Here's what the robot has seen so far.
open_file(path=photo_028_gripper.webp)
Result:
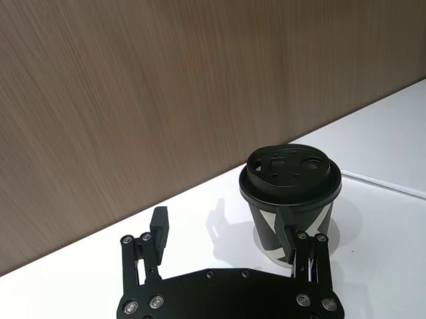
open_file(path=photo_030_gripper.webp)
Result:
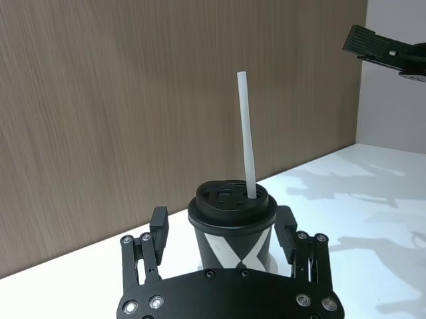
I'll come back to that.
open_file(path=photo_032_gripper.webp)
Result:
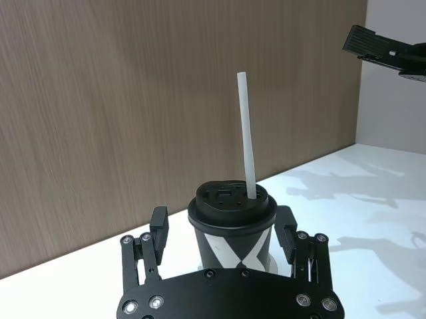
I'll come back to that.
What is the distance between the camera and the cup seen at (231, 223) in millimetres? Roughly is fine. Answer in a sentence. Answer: I'd say 230 millimetres.
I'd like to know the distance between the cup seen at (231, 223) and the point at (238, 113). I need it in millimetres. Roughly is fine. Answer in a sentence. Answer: They're about 290 millimetres apart.
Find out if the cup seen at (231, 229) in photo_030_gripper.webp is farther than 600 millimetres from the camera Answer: no
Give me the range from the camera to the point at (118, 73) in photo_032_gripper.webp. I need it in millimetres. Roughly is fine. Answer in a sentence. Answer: That's 342 millimetres.
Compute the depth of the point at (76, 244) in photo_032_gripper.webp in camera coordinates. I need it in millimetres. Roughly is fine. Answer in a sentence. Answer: It's roughly 369 millimetres from the lens.
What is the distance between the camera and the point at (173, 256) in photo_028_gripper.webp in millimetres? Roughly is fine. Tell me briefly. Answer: About 323 millimetres.
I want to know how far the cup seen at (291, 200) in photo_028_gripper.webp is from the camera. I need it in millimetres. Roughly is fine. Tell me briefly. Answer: 209 millimetres, roughly.
